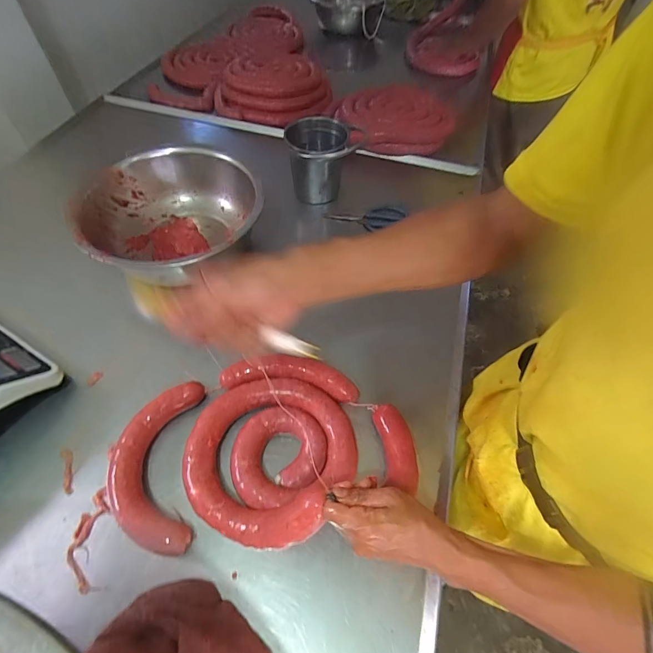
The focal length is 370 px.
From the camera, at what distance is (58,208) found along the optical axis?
1.023 m

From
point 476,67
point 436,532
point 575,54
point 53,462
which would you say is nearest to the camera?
point 436,532

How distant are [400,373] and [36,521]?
1.863 feet

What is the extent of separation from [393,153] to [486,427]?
759mm

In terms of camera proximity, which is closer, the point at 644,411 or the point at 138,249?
the point at 644,411

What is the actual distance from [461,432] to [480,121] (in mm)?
1228

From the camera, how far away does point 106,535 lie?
1.507ft

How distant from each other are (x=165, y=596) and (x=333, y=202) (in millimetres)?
783

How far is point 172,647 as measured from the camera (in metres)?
0.370

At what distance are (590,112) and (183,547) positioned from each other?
1.910 ft

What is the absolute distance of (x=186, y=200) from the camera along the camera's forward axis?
2.616ft

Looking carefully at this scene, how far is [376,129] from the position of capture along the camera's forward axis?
0.937 m

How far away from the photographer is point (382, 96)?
1032mm

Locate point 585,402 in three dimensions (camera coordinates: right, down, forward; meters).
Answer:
(0.197, 0.058, 0.281)

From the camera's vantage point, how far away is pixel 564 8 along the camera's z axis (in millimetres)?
1035

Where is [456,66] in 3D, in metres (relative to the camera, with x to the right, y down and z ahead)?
(0.438, -0.875, 1.253)

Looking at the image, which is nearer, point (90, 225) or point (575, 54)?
point (90, 225)

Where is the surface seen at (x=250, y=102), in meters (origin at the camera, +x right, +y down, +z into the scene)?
(-0.210, -0.616, 1.013)

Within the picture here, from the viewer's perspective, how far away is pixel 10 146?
4.712ft

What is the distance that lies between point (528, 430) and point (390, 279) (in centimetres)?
20.0

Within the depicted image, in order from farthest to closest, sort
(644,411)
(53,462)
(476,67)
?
(476,67) → (53,462) → (644,411)

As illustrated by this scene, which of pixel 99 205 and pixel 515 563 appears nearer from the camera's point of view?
pixel 515 563

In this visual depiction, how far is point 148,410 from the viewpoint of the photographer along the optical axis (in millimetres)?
527
